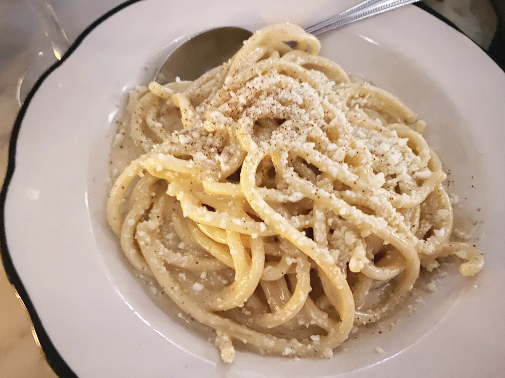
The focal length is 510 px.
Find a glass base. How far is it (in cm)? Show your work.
Location: (33, 74)
Edge pixels: (17, 98), (51, 50)
Size in pixels = √((51 − 17)² + (98 − 50)²) = 59 px
True size ≈ 3.4 cm
Depth = focal length × true size ÷ size in pixels = 510 × 3.4 ÷ 59 = 29.4 cm
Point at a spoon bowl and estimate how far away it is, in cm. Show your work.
Location: (202, 53)
Edge pixels: (154, 80), (248, 30)
Size in pixels = √((248 − 154)² + (80 − 30)²) = 106 px
True size ≈ 5.5 cm
Depth = focal length × true size ÷ size in pixels = 510 × 5.5 ÷ 106 = 26.5 cm
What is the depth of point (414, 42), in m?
0.264
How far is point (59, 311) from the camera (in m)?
0.193
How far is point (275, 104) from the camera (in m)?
0.223
